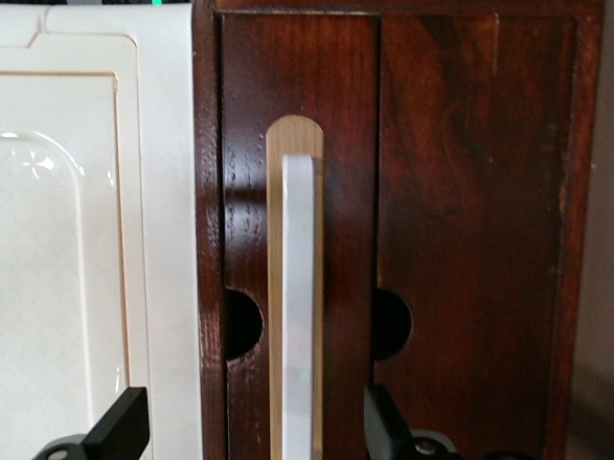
the handle located at (298,323) lateral side vs the fingertips: Right
approach-axis distance from the gripper tips to the handle located at (298,323): 2.9 cm
